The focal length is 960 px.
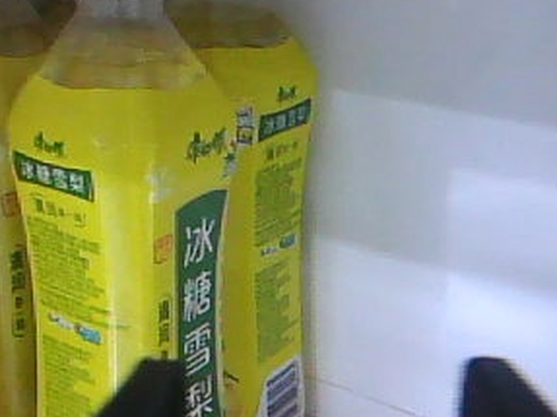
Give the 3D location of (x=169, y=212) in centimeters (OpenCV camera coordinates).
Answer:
(-3.3, 0.1, 29.4)

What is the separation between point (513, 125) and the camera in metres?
0.342

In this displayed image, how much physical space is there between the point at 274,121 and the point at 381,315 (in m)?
0.102

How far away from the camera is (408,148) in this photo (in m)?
0.368

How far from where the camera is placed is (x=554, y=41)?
1.064 ft

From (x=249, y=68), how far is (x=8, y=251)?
103 mm

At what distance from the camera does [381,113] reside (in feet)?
1.215

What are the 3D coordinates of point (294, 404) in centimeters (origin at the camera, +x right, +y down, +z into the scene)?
(0.7, 8.3, 41.0)

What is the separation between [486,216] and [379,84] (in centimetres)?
6.5

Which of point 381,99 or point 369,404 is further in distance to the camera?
point 369,404

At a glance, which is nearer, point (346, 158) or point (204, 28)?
point (204, 28)

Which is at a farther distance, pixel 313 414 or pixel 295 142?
pixel 313 414

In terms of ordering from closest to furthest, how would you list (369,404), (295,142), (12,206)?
(12,206)
(295,142)
(369,404)

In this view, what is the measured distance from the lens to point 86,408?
0.317 metres

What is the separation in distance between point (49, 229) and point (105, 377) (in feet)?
0.165

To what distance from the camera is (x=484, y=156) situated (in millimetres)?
351

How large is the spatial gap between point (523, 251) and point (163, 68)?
0.151 m

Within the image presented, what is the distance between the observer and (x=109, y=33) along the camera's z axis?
29.1 centimetres

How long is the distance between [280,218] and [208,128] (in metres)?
0.083

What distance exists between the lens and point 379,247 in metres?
0.389

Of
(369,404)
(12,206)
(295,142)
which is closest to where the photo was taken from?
(12,206)

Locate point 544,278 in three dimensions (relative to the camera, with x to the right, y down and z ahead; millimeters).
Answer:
(99, 26, 353)

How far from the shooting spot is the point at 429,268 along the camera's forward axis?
378mm
